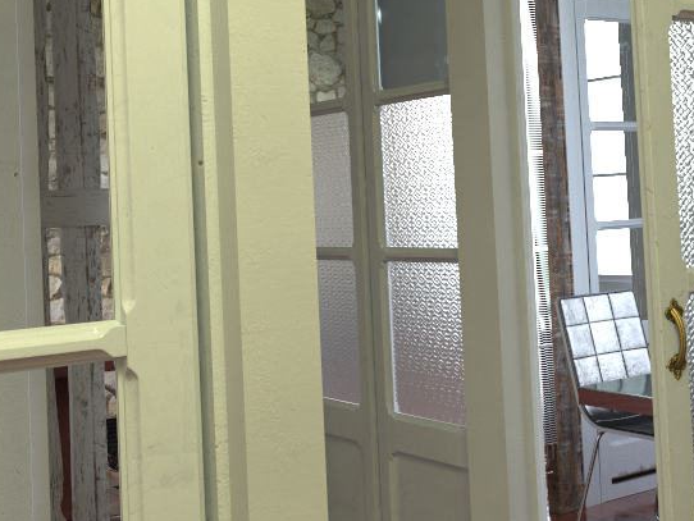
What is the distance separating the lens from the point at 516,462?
8.73 ft

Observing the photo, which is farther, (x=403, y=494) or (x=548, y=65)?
(x=548, y=65)

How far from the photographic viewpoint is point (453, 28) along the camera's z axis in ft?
8.80

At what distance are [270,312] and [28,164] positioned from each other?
3.02ft

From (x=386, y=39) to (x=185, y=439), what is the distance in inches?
79.4

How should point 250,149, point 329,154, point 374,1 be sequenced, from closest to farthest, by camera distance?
point 250,149 → point 374,1 → point 329,154

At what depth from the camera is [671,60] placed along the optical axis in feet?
5.78

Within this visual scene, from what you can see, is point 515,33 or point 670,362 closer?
point 670,362

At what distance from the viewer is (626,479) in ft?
16.3

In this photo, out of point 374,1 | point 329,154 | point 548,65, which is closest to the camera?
point 374,1

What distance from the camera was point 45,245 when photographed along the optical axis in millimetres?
3593

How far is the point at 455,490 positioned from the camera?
296 centimetres

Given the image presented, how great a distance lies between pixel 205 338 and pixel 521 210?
4.99ft

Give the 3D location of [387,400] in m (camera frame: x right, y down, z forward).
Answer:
(0.11, 0.38, 3.16)

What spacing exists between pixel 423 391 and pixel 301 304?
181 cm

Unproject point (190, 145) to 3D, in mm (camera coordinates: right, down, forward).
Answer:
(-174, -128, 1254)

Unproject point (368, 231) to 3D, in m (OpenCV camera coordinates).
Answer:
(0.06, -0.08, 3.21)

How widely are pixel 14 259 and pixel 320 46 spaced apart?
1577 mm

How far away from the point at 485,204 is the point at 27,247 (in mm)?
1096

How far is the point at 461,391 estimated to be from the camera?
2908 mm

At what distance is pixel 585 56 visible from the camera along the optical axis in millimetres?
4826

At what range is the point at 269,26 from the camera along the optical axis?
124 cm

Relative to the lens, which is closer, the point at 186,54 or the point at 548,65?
the point at 186,54
